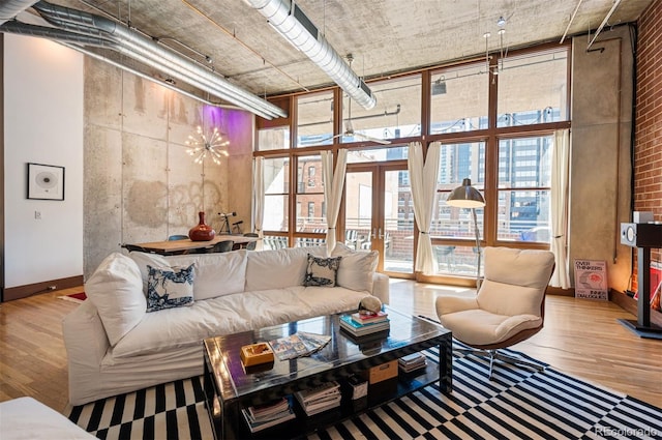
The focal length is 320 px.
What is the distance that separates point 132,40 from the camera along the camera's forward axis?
4.20 m

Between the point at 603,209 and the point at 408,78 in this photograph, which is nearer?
the point at 603,209

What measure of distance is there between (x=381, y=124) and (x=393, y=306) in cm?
394

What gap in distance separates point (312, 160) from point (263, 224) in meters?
1.99

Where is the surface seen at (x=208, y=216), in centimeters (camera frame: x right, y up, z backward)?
(-295, 7, -766)

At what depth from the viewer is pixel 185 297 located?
2.89 metres

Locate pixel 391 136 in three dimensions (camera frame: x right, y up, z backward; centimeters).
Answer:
(122, 170, -645)

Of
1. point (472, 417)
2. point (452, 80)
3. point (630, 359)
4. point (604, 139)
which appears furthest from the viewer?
point (452, 80)

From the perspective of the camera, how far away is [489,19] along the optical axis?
14.8 ft

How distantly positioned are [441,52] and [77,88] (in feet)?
20.0

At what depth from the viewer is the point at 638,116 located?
4613mm

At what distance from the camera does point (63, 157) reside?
506 cm

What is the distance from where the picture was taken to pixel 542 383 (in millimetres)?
2502

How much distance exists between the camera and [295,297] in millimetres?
3205

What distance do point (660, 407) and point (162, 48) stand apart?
6376mm

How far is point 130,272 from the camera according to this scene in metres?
2.63

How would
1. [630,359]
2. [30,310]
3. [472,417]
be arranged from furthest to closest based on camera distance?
[30,310], [630,359], [472,417]

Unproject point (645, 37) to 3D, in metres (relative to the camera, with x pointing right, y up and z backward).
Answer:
(4.39, 2.54, -4.44)

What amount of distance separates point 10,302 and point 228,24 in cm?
501

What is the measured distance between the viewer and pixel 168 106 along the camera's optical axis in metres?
6.67

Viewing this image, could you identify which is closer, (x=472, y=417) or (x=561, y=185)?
(x=472, y=417)

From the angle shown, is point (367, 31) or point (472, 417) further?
point (367, 31)

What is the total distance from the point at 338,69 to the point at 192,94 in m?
3.78
